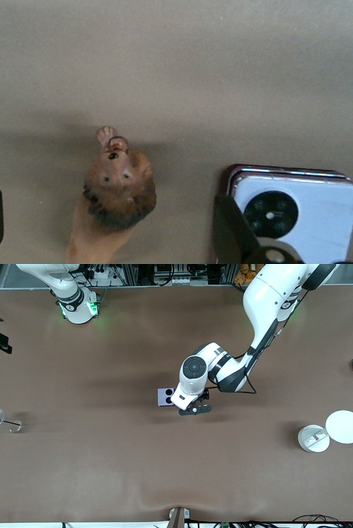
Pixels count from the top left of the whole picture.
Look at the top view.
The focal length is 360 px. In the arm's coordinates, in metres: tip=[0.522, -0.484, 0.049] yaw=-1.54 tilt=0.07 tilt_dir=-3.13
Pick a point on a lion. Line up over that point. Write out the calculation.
Lion: at (106, 220)
Going straight down, the gripper lands at: (108, 217)
Gap right in the image ≈ -0.001 m
Gap up in the image ≈ -0.001 m
Image right, in the arm's axes = (cos(yaw), sin(yaw)) = (cos(-1.54), sin(-1.54)) = (0.031, -1.000)
Image up, in the arm's axes = (-sin(yaw), cos(yaw)) = (1.000, 0.031)
Move = gap right × image right + gap up × image up = -0.001 × (0.031, -1.000) + (-0.001) × (1.000, 0.031) = (-0.001, 0.001) m
New position = tip + move = (0.522, -0.484) + (-0.001, 0.001) = (0.521, -0.483) m
Distance to move = √((-0.001)² + 0.001²) = 0.001 m
Lined up to begin with (within 0.02 m)? 0.001 < 0.02, so yes
